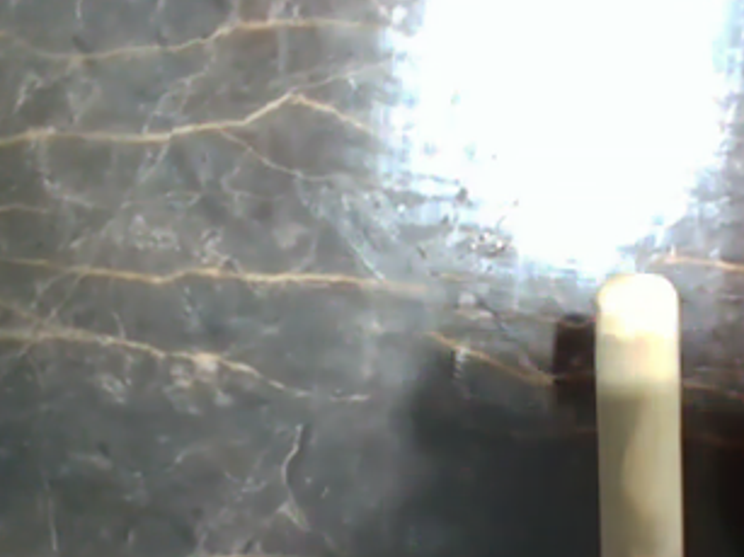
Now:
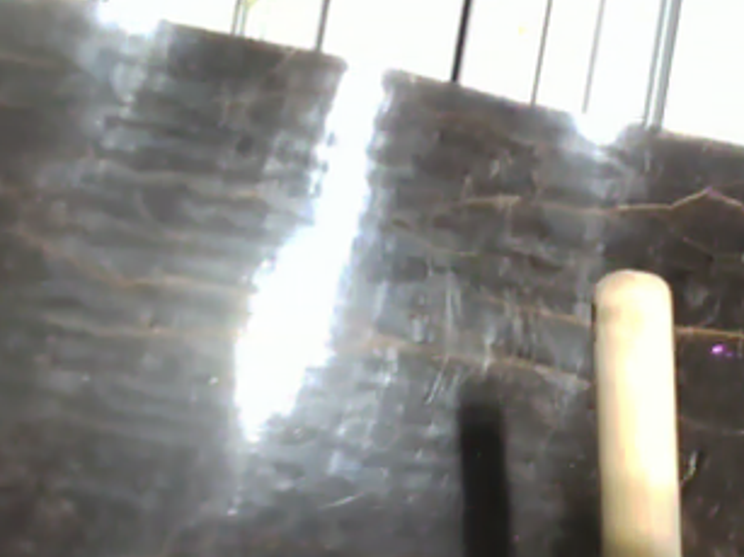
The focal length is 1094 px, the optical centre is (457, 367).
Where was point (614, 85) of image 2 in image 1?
out of view
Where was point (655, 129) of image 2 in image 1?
out of view
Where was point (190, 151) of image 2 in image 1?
out of view
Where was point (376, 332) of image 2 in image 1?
out of view
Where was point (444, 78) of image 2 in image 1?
out of view
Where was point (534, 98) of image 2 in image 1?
out of view
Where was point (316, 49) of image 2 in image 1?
out of view
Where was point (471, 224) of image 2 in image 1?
out of view
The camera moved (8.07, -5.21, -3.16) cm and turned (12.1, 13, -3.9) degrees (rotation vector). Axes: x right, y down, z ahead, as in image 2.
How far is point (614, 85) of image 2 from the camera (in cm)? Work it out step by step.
Match in image 1: out of view, so can't triangulate
Depth by eye ≈ 37.5 cm
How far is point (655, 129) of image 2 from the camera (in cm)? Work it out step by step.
Match in image 1: out of view, so can't triangulate
Depth by eye ≈ 37.6 cm
